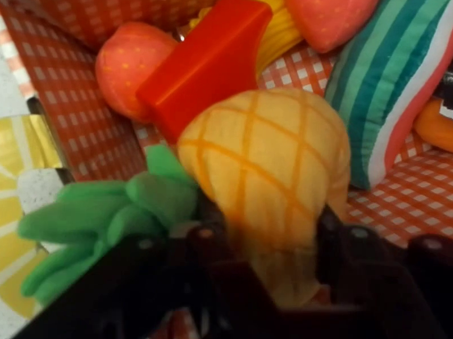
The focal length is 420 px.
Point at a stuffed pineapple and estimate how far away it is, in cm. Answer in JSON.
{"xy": [265, 156], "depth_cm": 14.0}
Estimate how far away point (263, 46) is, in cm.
23.4
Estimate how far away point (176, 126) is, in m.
0.185
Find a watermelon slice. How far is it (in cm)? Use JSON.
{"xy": [397, 71], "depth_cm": 20.9}
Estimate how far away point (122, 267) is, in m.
0.109
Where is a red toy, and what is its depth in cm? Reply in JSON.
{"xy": [207, 62], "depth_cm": 18.5}
